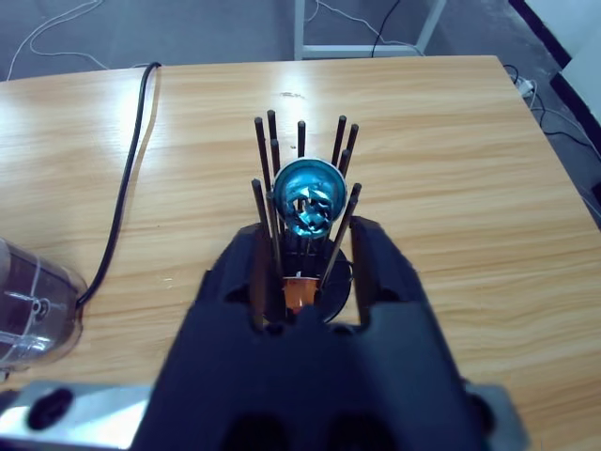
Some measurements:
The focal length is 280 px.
Q: depth from camera for the spot at pixel (x=41, y=330)
In centimeters, please.
A: 22.3 centimetres
Q: The spot at pixel (x=290, y=138): more than 91 centimetres from the lens or not?
A: No
Q: Which is the far one, the spot at pixel (x=529, y=252) or the spot at pixel (x=585, y=168)?
A: The spot at pixel (x=585, y=168)
Q: Let me know the depth of the spot at pixel (x=568, y=39). In centimeters, please.
A: 168.8 centimetres
Q: How far away does the spot at pixel (x=514, y=53) sit from the point where this was shot (centimeters)?
A: 175.9 centimetres
Q: Tell me the distance from the camera to the spot at pixel (x=220, y=252). In centimeters, please.
A: 31.1 centimetres
Q: Length of the straight line joining the spot at pixel (x=585, y=168) and the spot at pixel (x=220, y=252) (centimeters)?
A: 189.8 centimetres
